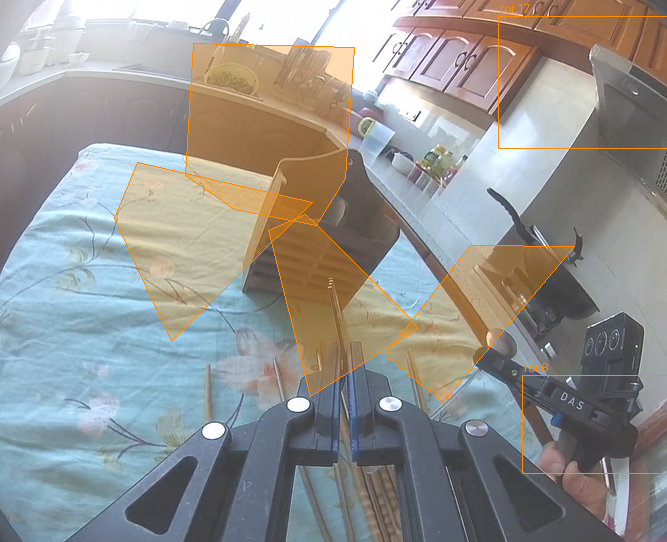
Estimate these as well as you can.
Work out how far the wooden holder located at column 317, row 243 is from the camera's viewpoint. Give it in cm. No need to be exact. 30cm
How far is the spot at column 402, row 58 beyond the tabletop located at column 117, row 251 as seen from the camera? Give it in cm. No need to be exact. 114cm
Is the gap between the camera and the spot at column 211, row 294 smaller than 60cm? Yep
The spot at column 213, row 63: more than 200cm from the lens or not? Nope
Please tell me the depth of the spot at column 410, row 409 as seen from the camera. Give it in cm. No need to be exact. 7cm
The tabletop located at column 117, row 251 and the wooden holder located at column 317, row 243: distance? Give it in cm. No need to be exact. 25cm
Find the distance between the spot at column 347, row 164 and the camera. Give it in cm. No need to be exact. 32cm
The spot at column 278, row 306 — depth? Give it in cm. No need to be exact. 34cm
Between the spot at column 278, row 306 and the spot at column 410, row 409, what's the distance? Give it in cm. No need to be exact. 28cm
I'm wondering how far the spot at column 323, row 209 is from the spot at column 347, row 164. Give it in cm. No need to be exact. 6cm
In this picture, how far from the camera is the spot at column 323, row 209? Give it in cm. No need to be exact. 34cm
